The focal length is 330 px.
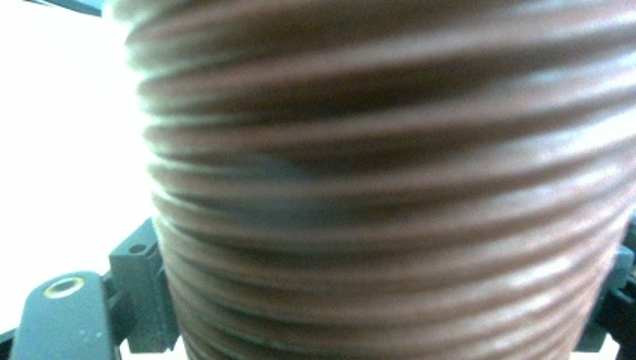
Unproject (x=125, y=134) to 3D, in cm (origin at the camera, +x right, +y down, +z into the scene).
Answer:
(-19.6, -4.7, 32.8)

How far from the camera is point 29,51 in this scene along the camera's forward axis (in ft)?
1.10

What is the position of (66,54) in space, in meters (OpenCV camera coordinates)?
(-0.282, -0.141, 0.362)

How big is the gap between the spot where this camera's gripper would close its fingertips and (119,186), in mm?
251

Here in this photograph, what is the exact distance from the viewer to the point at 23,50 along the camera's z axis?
13.05 inches

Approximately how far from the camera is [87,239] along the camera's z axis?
0.783 feet

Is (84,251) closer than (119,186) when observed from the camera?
Yes

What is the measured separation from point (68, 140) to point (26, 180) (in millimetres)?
57

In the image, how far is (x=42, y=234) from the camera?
22.4 cm

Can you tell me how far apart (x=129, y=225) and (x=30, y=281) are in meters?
0.07

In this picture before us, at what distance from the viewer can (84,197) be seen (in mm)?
260

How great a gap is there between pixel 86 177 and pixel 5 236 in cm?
7.2

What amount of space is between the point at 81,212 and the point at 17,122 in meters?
0.10

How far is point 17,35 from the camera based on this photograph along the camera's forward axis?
34.1 centimetres

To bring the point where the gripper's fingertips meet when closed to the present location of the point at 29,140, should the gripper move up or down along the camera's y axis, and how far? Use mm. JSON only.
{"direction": "up", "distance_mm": 41}

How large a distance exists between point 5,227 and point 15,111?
0.12 metres

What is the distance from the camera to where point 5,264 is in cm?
20.2

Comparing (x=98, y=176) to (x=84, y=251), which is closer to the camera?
(x=84, y=251)

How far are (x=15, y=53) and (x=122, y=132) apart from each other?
0.424ft

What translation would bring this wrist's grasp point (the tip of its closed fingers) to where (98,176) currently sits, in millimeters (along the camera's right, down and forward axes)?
(-199, -11, 166)

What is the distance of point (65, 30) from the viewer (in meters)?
0.39

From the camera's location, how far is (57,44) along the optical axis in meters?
0.36

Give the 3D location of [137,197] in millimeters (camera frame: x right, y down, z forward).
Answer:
(-160, 15, 287)
